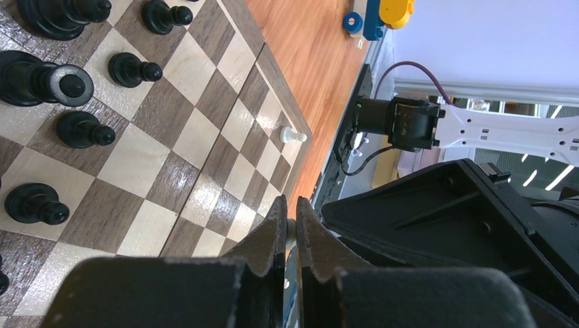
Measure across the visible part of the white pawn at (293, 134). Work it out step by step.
Physical size ~ 2.4 cm
Edge pixels: (280, 134), (306, 134)
Apparent size = 306 - 280 = 26 px
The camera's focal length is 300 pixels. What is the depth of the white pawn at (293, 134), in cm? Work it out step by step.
Distance = focal length * physical size / apparent size = 300 * 2.4 / 26 = 27.7 cm
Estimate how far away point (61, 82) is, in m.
0.085
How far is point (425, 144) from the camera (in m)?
0.479
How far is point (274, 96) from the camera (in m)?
0.258
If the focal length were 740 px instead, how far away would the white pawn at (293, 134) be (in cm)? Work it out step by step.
Distance = focal length * physical size / apparent size = 740 * 2.4 / 26 = 68.3 cm
